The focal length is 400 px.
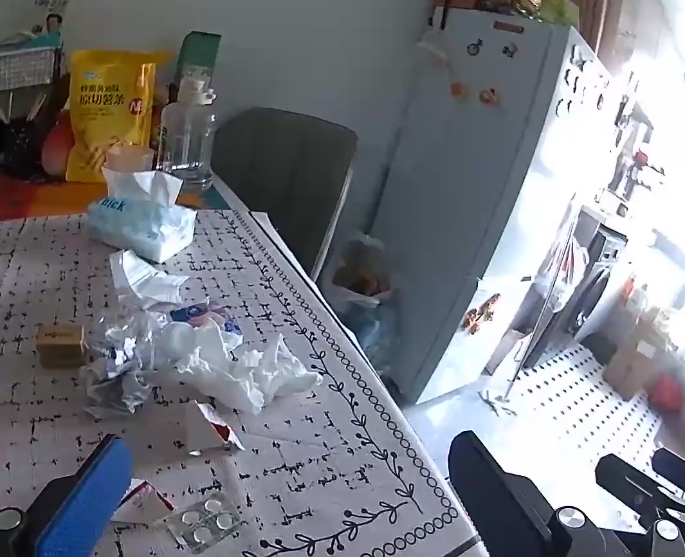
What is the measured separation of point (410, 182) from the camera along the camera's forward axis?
137.3 centimetres

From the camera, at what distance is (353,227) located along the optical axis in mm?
1521

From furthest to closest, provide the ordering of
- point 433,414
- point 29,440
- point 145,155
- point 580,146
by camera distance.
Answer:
1. point 433,414
2. point 580,146
3. point 145,155
4. point 29,440

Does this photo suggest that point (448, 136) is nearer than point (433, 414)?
Yes

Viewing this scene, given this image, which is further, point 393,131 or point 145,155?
point 393,131

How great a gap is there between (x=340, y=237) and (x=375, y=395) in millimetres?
1141

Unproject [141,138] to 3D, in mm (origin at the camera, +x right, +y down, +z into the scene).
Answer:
(-398, -301, 705)

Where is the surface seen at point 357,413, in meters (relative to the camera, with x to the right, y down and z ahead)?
(0.017, 0.128, 0.363)

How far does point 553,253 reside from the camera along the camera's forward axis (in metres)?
1.489

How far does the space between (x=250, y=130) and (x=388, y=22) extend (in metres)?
0.616

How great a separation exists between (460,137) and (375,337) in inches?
28.50

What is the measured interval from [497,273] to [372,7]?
0.953 meters

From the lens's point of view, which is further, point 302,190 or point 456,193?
point 456,193

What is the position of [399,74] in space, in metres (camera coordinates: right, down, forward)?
(0.219, -0.719, 1.254)

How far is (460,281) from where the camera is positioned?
1.248 m

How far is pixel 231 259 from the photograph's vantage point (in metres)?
0.549

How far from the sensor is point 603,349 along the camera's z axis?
2.476 m

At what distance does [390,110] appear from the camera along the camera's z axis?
1.320 m

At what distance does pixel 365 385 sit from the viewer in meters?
0.403

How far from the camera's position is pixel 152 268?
18.27 inches

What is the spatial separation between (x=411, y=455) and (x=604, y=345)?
9.576ft

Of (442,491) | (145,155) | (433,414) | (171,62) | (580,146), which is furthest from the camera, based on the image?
(433,414)

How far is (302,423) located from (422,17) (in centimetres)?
138.9
